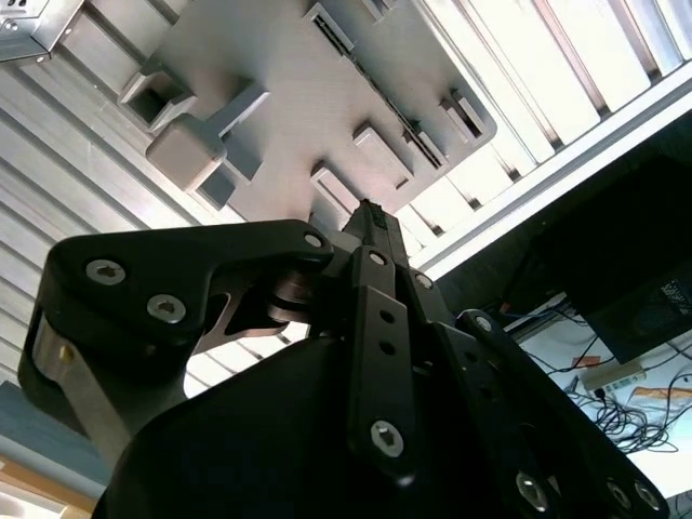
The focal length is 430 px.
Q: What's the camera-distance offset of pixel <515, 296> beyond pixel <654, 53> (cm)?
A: 104.8 centimeters
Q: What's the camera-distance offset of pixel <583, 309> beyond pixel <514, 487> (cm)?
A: 96.4 centimeters
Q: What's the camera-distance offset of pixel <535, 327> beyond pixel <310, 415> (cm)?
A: 124.7 centimeters
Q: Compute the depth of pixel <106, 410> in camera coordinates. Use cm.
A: 7.0 centimeters
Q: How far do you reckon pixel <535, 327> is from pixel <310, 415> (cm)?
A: 139.6 centimeters
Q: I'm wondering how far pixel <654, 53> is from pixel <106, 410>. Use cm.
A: 39.2 centimeters
